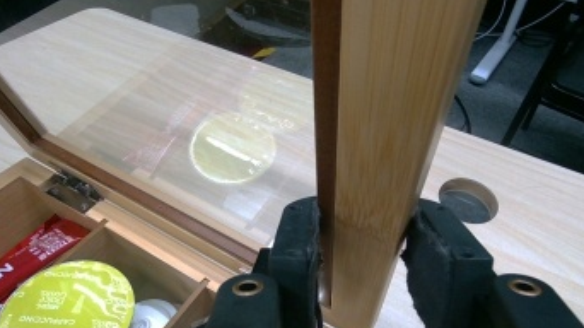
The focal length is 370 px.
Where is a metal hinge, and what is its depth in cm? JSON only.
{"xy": [69, 190], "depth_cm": 21.1}
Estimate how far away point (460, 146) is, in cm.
35.8
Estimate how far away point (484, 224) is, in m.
0.300
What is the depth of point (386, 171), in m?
0.065
